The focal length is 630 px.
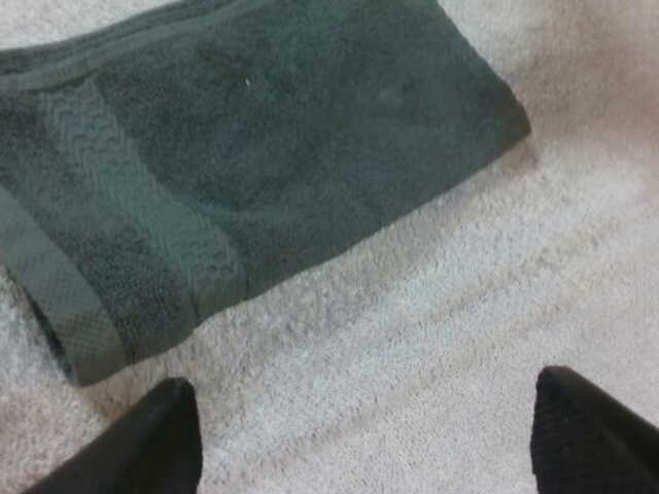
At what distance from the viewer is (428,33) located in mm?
366

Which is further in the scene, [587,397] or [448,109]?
[448,109]

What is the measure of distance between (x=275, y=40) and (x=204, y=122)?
6.4cm

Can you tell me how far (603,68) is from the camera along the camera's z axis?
44.9cm

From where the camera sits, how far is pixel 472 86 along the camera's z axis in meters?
0.369

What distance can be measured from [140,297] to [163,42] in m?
0.124

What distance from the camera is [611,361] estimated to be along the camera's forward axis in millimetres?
373

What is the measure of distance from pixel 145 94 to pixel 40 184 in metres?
0.062

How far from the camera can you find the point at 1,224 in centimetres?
23.8

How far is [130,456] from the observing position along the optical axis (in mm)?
76

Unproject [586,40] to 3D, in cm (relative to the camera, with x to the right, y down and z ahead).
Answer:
(17.3, -15.4, 44.8)

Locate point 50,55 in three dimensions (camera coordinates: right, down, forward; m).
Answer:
(-0.122, -0.085, 0.264)

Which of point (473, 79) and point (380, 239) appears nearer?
point (380, 239)

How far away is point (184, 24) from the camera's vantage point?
0.978 feet

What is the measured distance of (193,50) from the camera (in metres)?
0.296

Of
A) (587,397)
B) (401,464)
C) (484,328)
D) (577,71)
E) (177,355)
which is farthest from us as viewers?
(577,71)

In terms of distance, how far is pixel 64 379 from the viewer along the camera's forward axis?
0.766 feet

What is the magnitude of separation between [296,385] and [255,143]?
0.369 feet

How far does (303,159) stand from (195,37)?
7.6 cm

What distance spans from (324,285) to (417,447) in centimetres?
8.8

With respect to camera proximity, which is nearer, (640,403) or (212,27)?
(212,27)

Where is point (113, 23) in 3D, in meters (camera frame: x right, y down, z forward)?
(-0.102, -0.105, 0.282)

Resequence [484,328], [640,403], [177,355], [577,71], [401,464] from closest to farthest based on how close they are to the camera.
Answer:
1. [177,355]
2. [401,464]
3. [484,328]
4. [640,403]
5. [577,71]
